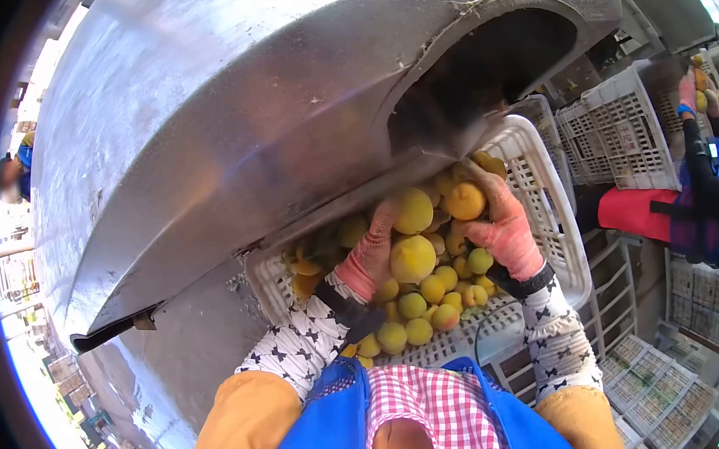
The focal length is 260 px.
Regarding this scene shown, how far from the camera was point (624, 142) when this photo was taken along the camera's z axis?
43.0cm

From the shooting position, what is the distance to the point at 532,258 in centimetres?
27.5

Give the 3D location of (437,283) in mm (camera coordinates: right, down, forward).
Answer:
(164, 125, 532)

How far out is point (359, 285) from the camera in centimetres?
33.0

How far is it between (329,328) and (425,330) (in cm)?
25.9

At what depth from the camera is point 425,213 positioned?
1.030 ft

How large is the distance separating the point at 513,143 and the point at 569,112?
679 mm

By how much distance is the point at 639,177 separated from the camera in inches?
16.33

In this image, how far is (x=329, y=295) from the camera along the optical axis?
32.7 cm

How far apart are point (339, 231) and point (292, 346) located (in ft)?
0.80

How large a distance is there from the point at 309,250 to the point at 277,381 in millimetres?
238

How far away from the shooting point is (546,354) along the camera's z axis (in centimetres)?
25.7

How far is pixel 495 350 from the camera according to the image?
356 mm

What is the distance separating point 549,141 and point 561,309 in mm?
954

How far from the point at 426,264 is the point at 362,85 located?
0.26 m

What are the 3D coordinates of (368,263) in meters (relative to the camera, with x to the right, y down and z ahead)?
(0.011, 0.048, 0.324)

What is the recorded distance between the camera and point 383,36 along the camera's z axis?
8.9 cm

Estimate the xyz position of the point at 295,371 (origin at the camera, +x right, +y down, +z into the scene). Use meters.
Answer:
(-0.086, 0.183, 0.290)
